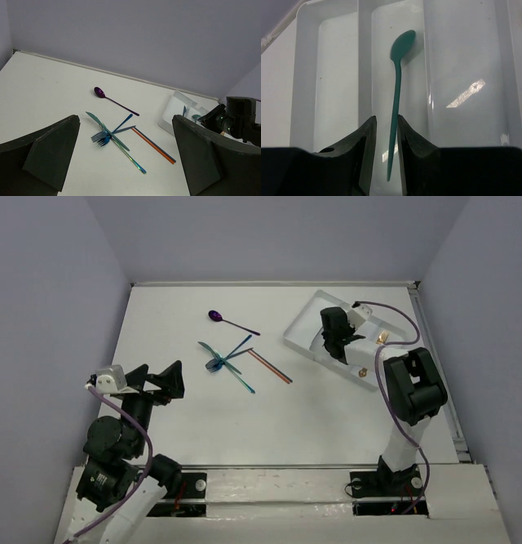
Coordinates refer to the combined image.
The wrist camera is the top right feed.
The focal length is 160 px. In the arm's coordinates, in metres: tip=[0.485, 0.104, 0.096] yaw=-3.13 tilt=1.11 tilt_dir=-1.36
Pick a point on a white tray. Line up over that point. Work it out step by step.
White tray: pixel (365, 61)
Where the gripper would land: (405, 122)
Offset right in the image: about -0.046 m
Offset up in the image: about 0.081 m
Image right, in the arm's axes = (cos(yaw), sin(yaw)) = (cos(-3.13), sin(-3.13)) = (-1.000, -0.012)
Image up, in the arm's axes = (-sin(yaw), cos(yaw)) = (0.012, -1.000)
Move = offset right * image right + offset up * image up = -0.046 * (-1.000, -0.012) + 0.081 * (0.012, -1.000) = (0.047, -0.080) m
Goal = tip + move = (0.485, 0.104) + (0.047, -0.080) = (0.532, 0.024) m
Length of the move = sqrt(0.047^2 + (-0.080)^2) = 0.093 m
Lined up before the move (within 0.02 m)? 0.093 >= 0.02, so no
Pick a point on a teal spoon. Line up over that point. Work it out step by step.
Teal spoon: pixel (396, 81)
Where the gripper would land: (405, 122)
Offset right in the image: about -0.006 m
Offset up in the image: about 0.050 m
Image right, in the arm's axes = (cos(yaw), sin(yaw)) = (cos(-3.13), sin(-3.13)) = (-1.000, -0.012)
Image up, in the arm's axes = (-sin(yaw), cos(yaw)) = (0.012, -1.000)
Move = offset right * image right + offset up * image up = -0.006 * (-1.000, -0.012) + 0.050 * (0.012, -1.000) = (0.007, -0.050) m
Goal = tip + move = (0.485, 0.104) + (0.007, -0.050) = (0.492, 0.054) m
Length of the move = sqrt(0.007^2 + (-0.050)^2) = 0.050 m
Lined up before the move (within 0.02 m)? 0.050 >= 0.02, so no
